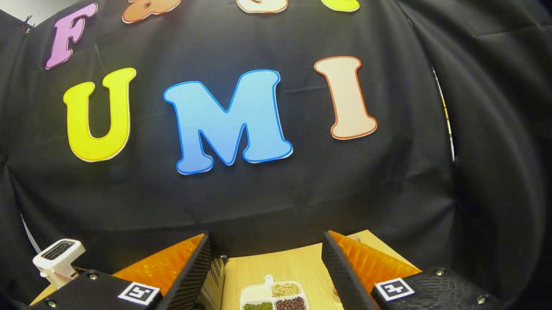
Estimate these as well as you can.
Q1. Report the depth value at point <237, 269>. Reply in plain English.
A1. It's 58 cm away.

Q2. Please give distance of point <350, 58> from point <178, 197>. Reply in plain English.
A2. Estimated: 76 cm.

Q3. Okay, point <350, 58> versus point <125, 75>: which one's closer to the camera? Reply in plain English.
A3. Looks like point <125, 75>.

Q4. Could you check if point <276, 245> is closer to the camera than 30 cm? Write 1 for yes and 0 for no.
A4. 0

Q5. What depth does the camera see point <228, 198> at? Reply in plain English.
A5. Around 63 cm.

